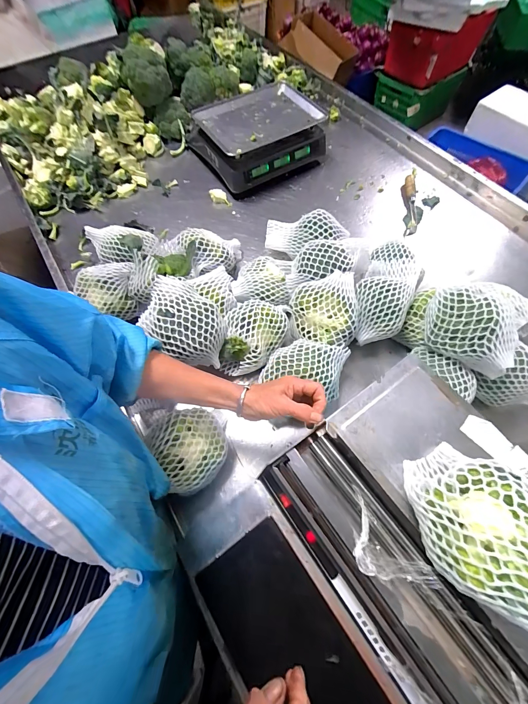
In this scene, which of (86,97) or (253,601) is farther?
(86,97)

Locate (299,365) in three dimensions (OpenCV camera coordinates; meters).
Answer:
(0.063, 0.023, 0.518)

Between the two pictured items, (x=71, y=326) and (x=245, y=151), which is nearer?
(x=71, y=326)

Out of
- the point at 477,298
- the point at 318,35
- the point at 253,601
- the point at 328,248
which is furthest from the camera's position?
the point at 318,35

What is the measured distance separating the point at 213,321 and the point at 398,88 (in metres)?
2.46

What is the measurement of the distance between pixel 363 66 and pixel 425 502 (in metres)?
2.68

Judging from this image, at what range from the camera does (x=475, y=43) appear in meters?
1.81

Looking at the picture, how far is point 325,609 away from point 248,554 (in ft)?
0.36

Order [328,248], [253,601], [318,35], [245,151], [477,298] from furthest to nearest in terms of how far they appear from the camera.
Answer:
1. [318,35]
2. [245,151]
3. [328,248]
4. [477,298]
5. [253,601]

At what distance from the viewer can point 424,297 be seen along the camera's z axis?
1.902 feet

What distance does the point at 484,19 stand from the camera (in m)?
1.68

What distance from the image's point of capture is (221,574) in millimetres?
386

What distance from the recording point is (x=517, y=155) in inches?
61.07

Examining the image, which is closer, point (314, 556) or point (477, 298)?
point (314, 556)

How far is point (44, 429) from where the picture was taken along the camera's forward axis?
0.641 feet

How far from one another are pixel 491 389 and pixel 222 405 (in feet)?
1.60

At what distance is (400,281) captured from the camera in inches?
22.74

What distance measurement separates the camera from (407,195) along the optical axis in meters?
0.83

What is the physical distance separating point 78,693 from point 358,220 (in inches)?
36.61

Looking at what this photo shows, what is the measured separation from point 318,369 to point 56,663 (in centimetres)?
44.0

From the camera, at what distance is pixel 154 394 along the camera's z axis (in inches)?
16.05

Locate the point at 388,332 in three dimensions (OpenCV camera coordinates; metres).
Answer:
(0.242, -0.039, 0.575)

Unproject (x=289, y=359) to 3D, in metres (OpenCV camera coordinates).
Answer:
(0.046, 0.014, 0.531)
